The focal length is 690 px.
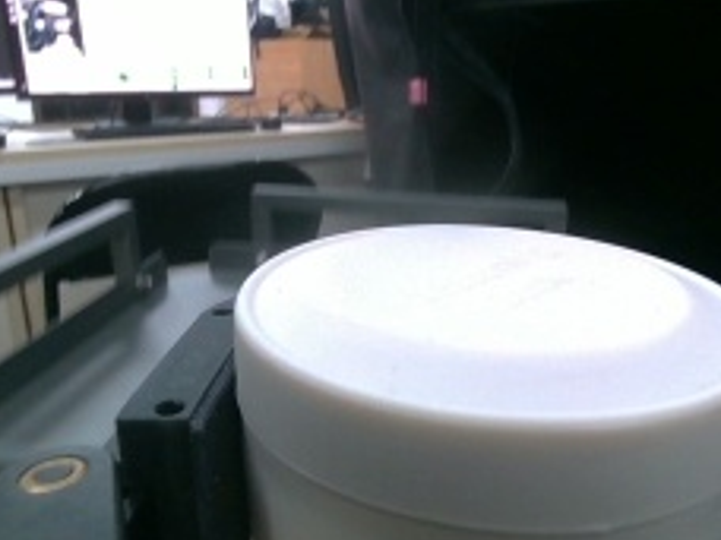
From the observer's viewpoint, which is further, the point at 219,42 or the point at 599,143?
the point at 219,42

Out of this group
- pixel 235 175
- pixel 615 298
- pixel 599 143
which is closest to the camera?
pixel 615 298

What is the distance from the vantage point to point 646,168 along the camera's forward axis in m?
1.399

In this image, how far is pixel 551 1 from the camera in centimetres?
143.9

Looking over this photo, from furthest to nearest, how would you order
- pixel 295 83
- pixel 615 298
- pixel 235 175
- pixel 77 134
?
pixel 295 83
pixel 77 134
pixel 235 175
pixel 615 298

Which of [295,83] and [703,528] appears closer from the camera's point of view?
[703,528]

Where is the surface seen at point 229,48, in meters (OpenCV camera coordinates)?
(-0.357, -0.607, 1.939)

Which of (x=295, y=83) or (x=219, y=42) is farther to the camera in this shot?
(x=295, y=83)

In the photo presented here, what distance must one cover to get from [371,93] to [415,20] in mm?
204

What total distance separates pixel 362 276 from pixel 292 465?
0.029 meters

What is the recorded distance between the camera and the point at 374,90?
5.495 ft

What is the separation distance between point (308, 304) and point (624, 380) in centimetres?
3.6

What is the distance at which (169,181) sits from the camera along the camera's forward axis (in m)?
1.045

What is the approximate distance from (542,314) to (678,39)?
4.639 ft

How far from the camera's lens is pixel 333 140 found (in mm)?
1914

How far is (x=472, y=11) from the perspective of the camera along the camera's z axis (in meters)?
1.591

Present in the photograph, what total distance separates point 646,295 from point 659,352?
16 millimetres

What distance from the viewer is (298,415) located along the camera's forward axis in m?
0.066

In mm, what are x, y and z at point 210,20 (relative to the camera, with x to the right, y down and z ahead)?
(-398, -667, 1893)

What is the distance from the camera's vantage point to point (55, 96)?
1737mm

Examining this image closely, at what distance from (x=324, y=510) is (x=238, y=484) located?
0.063 feet

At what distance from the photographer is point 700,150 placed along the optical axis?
4.248 feet

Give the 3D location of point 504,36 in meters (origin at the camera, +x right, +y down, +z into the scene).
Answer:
(0.340, -0.550, 1.618)
